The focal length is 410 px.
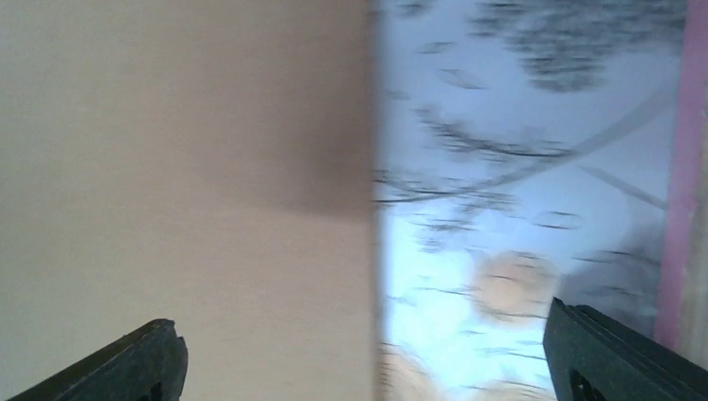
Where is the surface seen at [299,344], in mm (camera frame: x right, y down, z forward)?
(-19, 50, 142)

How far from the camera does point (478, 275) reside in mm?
104

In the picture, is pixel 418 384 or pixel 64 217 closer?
pixel 418 384

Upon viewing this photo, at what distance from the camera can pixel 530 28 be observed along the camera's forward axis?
0.279 feet

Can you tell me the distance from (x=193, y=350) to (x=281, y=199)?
8.9cm

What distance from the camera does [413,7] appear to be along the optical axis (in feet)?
0.31

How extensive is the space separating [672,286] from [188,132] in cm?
14.4

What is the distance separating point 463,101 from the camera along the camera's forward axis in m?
0.10

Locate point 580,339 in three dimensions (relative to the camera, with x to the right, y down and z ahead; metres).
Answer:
(0.046, 0.028, 0.081)

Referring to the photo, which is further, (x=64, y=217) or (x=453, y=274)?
(x=64, y=217)

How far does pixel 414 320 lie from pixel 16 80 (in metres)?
0.21

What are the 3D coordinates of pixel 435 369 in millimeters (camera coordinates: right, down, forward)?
(24, 49, 118)

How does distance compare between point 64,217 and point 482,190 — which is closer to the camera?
point 482,190

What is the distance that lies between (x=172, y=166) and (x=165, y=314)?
0.07 m

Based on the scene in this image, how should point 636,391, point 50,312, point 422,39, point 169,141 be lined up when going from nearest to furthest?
point 636,391, point 422,39, point 169,141, point 50,312

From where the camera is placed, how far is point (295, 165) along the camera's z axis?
0.405 feet

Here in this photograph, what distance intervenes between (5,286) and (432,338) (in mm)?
275

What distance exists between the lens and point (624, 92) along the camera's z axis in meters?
0.08

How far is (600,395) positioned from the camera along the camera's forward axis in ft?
0.26

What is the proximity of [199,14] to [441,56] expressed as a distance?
0.260 feet

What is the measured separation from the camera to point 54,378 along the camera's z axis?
65 millimetres

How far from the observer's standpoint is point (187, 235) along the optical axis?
0.511ft

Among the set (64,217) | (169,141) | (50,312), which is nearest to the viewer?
(169,141)
